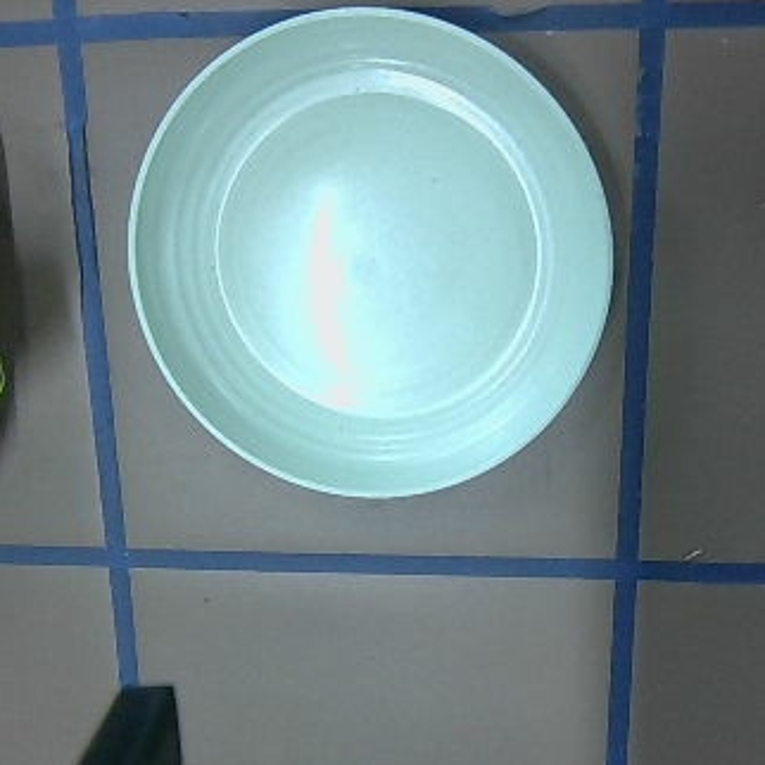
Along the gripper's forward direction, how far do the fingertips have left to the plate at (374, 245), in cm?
~32.5 cm
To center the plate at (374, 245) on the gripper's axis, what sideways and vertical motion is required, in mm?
44 mm to the left and 52 mm up
